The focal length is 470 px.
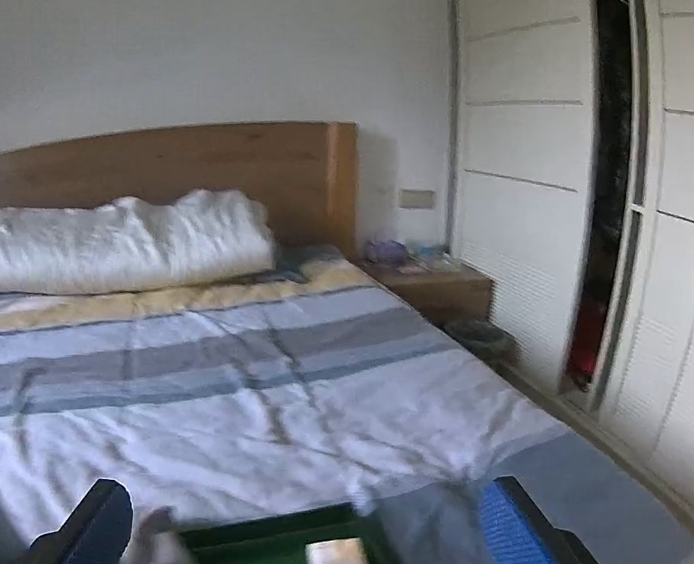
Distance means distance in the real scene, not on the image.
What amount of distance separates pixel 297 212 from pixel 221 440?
1.26 metres

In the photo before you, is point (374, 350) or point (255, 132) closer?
point (374, 350)

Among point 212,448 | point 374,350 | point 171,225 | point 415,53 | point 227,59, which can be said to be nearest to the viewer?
point 212,448

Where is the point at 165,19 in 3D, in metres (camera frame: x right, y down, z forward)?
(-0.638, -1.012, 1.499)

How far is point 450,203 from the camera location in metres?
2.09

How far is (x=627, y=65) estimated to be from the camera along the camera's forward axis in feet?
3.90

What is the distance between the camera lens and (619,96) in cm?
124.0

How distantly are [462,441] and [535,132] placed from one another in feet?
4.17

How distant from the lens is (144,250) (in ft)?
4.07

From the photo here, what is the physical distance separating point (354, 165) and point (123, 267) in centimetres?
97.4

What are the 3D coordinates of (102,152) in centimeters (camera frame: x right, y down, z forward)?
(-84.8, -49.1, 150.1)

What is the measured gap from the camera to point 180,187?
1.64 metres

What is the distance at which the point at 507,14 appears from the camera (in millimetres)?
1562

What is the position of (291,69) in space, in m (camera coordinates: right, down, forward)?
(-0.196, -0.837, 1.725)

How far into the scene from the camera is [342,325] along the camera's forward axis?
3.585ft

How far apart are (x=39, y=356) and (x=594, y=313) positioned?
161.9cm

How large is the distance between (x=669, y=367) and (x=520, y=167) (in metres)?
0.87

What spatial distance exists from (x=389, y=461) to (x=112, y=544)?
587 millimetres

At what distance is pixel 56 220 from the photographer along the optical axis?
126.1 centimetres

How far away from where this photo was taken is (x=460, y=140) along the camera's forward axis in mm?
1971

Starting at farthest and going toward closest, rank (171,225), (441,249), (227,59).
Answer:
(441,249) → (227,59) → (171,225)

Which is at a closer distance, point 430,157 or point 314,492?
point 314,492

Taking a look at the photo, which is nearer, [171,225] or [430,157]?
[171,225]
